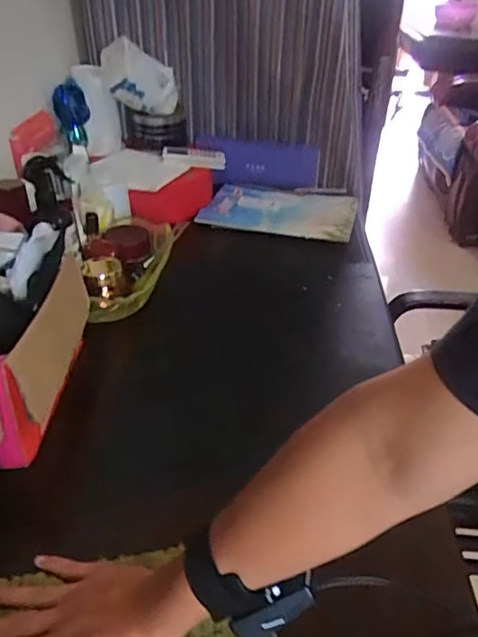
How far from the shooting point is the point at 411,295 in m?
1.218

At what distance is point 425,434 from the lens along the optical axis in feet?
0.912

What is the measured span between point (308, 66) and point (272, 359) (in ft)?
2.134

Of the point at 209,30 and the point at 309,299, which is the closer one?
the point at 309,299

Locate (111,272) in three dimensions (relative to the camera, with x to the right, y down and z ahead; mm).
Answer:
(-171, -61, 750)

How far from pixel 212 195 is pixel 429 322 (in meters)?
0.548

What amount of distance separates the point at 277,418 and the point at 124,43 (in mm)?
719

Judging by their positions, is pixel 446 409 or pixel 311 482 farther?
pixel 311 482

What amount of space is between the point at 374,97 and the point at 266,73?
318 mm

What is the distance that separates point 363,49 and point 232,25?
0.286 m

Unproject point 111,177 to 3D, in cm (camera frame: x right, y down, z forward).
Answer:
(-20.8, -23.0, 92.8)

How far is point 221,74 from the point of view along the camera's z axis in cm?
122.4

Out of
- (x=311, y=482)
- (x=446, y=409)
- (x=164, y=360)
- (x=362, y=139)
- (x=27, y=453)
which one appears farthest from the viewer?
(x=362, y=139)

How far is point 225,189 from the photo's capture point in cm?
113.5

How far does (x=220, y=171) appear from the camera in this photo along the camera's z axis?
3.668 ft

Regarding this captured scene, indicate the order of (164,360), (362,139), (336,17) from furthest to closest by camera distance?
(362,139) > (336,17) > (164,360)

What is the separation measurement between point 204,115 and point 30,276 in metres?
0.779

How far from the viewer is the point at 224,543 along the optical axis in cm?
34.8

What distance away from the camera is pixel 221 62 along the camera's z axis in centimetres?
121.9

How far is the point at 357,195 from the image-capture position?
1.201 meters

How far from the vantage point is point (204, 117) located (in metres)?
1.236

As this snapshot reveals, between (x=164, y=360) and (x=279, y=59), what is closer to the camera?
(x=164, y=360)

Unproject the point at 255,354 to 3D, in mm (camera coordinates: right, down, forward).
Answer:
(27, 59, 851)
